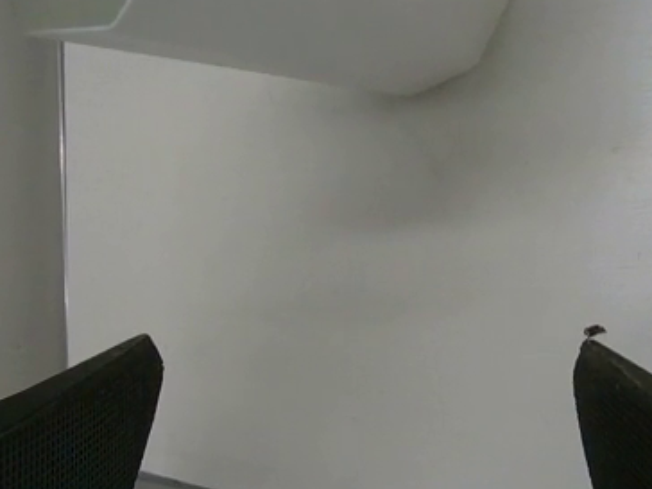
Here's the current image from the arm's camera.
<question>How far is the spot at 495,122 from where the picture was taken? In cm, please. A rough figure will do.</question>
<answer>around 51 cm</answer>
<question>Depth to the spot at 160,180, please. In cm, please. A rough figure will do.</question>
<answer>around 79 cm</answer>
<question>What's the depth to the spot at 348,181? In cm, please. A rough figure will do.</question>
<answer>around 60 cm</answer>
<question>In three-dimensional space, how far apart are the spot at 617,138 and the spot at 377,373? In cm, please. A rough figure will do.</question>
<answer>around 27 cm</answer>
<question>Pick the farther one: the spot at 377,373 or the spot at 534,192.</question>
<answer>the spot at 377,373</answer>
<question>nearer the camera? the spot at 617,138 or the spot at 264,147</question>
<answer>the spot at 617,138</answer>
<question>How far does the spot at 160,180 sit from the spot at 495,122? In cm, please. A rough figure will do.</question>
<answer>around 41 cm</answer>
